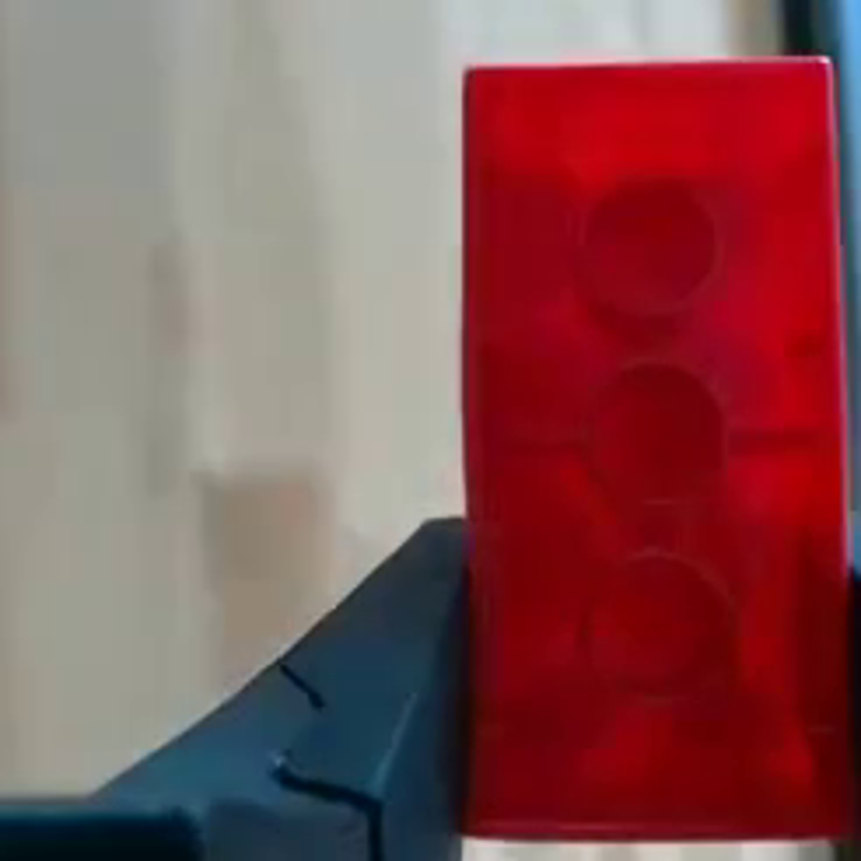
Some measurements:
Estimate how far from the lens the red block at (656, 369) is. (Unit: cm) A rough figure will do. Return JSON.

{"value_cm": 9}

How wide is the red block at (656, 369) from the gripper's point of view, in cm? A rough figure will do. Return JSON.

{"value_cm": 3}

